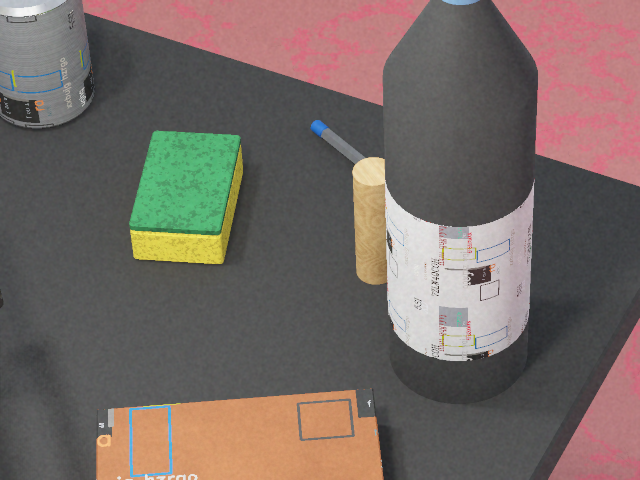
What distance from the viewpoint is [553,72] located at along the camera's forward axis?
271.4 centimetres

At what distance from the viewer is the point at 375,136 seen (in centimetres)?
159.4

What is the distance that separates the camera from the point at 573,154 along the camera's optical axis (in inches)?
102.76

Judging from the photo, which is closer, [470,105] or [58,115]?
[470,105]

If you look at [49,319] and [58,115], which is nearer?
[49,319]

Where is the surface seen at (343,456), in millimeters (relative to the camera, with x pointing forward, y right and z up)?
(1345, 14, -128)

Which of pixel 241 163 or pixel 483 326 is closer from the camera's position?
pixel 483 326

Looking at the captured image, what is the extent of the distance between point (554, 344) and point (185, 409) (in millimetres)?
245

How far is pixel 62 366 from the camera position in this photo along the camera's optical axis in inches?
57.10

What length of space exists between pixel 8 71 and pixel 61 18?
58mm

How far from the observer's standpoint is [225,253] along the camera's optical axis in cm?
151.4

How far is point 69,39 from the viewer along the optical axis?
156.8cm

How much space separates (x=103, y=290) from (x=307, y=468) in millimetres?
231

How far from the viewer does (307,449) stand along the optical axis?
4.429 ft

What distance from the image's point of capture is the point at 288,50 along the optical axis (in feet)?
9.059

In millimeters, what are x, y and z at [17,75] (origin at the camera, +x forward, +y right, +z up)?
(1574, -210, 114)

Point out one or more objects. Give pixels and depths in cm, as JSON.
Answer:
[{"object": "cylinder", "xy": [370, 220], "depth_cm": 145.0}]

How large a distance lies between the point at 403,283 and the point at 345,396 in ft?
0.259
